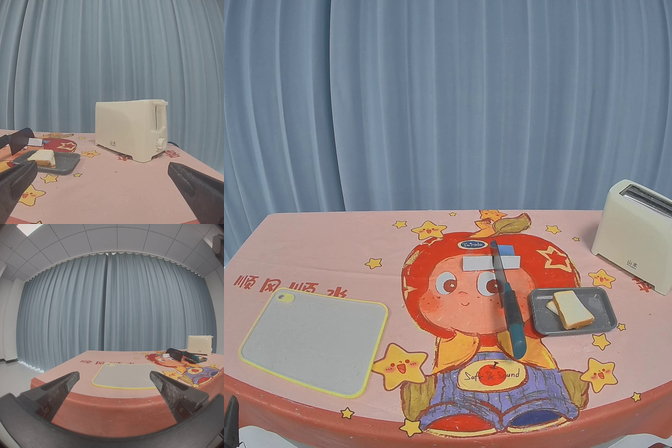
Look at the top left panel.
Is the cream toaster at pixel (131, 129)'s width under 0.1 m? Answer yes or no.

No.

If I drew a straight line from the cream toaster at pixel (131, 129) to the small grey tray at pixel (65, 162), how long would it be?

Approximately 0.187 m.

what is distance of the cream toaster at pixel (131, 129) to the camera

Approximately 0.355 m.

